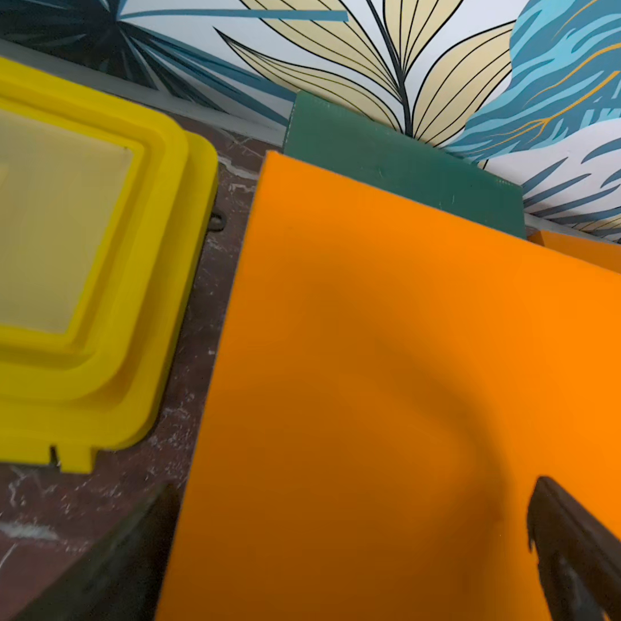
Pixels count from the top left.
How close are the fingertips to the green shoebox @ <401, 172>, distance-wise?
294 millimeters
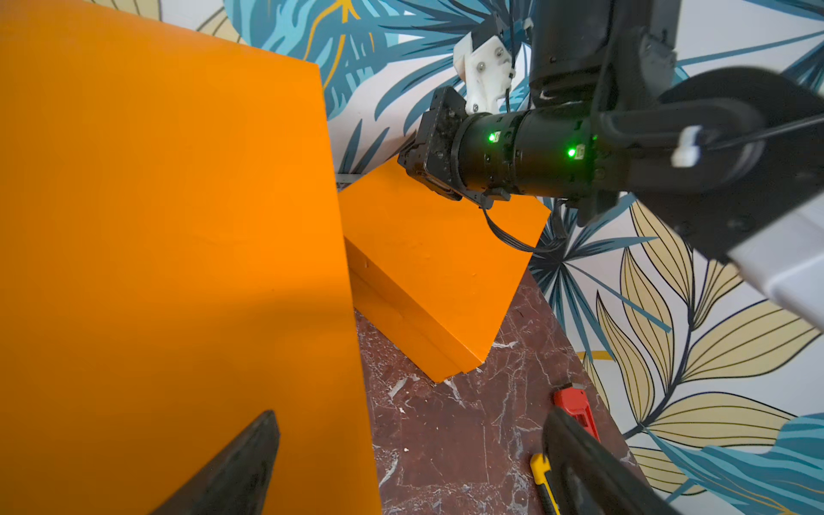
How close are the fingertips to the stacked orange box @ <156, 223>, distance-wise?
148 millimeters
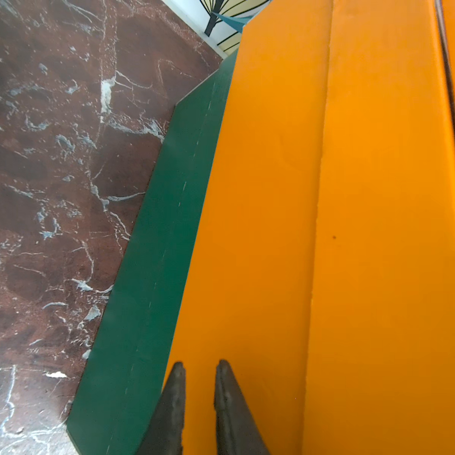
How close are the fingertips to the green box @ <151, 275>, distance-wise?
110 millimeters
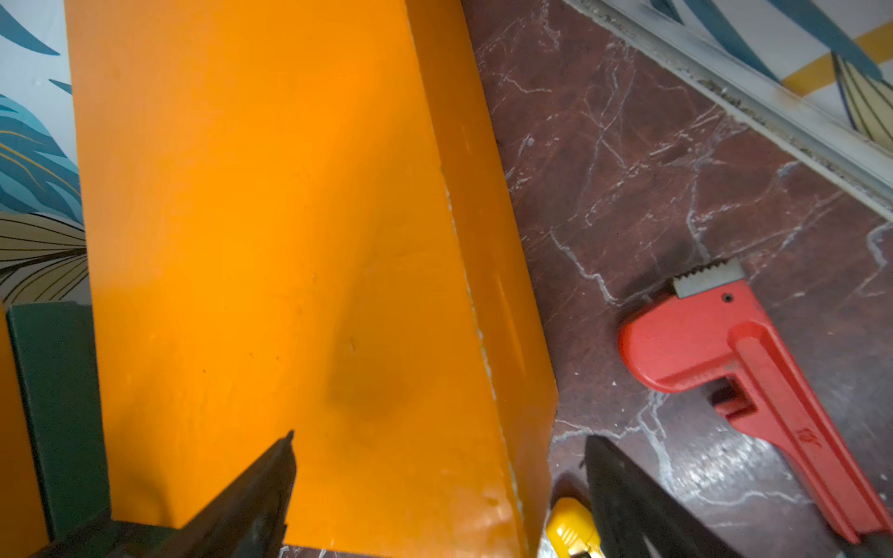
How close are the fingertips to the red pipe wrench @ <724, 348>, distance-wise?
136 millimeters
